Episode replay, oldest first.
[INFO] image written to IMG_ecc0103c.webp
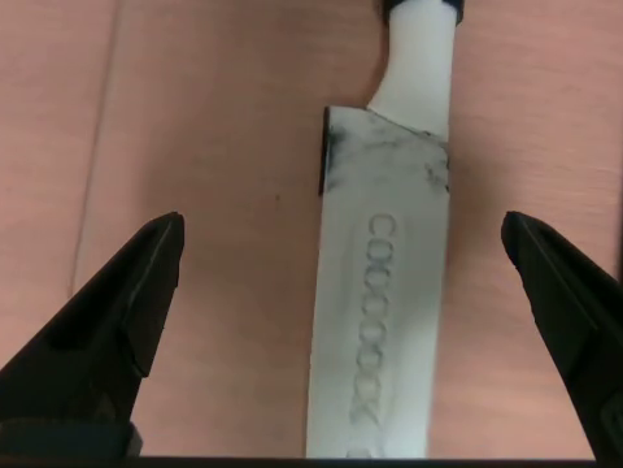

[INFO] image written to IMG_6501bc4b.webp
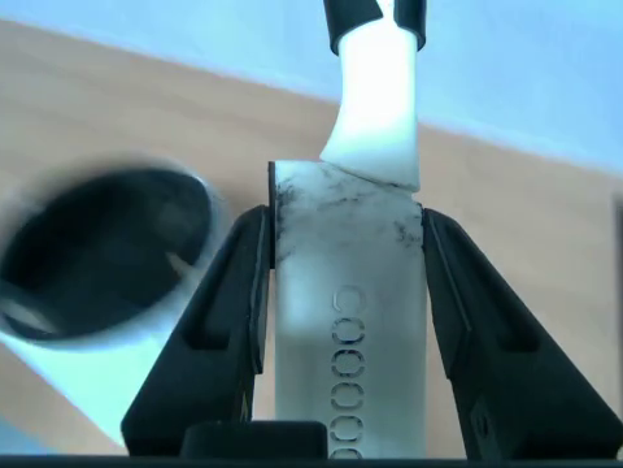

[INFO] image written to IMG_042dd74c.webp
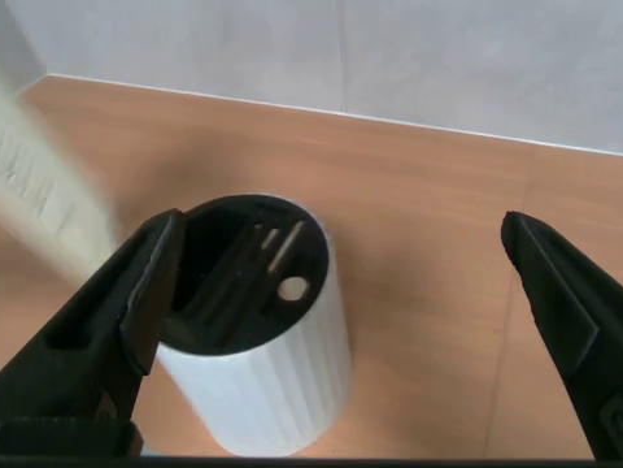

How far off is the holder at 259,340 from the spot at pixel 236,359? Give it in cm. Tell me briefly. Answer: It comes to 2 centimeters.
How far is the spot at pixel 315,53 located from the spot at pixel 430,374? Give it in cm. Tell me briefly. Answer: ~49 centimeters
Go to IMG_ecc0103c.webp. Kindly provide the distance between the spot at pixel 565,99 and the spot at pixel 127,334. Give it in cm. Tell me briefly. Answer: approx 17 centimeters
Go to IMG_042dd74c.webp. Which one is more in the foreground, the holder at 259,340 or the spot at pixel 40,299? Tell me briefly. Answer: The holder at 259,340 is nearer the lens.
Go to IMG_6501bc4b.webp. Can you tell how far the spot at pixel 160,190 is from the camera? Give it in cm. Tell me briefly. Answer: 30 centimeters, roughly.
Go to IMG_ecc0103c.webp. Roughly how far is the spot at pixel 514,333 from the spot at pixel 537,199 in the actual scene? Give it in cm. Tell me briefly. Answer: Somewhere around 5 centimeters.
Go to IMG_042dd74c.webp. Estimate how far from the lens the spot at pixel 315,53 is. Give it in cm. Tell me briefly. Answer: Somewhere near 65 centimeters.
